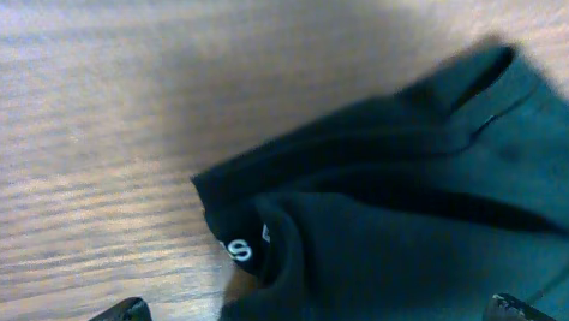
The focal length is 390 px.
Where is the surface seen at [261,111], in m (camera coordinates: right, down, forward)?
(-0.010, -0.021, 0.170)

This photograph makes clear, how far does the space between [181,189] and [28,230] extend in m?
0.067

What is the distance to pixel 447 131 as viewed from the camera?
16.1 centimetres

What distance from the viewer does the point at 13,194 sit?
0.175 meters

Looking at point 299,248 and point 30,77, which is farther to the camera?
point 30,77

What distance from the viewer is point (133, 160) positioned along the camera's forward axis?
17.2 centimetres

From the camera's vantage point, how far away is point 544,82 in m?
0.160

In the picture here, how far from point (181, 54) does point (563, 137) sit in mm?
168

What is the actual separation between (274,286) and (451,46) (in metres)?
0.127

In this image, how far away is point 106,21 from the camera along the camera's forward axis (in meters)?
0.179

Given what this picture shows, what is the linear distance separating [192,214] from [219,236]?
0.049ft

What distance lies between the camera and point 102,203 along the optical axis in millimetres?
172

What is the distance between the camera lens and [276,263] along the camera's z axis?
0.159 meters

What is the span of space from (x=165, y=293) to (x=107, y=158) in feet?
0.206

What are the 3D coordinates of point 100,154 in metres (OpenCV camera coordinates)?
(-0.078, -0.002, 0.174)

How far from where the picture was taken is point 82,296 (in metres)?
0.168

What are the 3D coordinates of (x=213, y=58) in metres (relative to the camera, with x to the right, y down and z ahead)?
(-0.030, -0.044, 0.174)

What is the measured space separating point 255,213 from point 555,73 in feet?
0.471

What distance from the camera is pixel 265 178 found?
0.167 metres
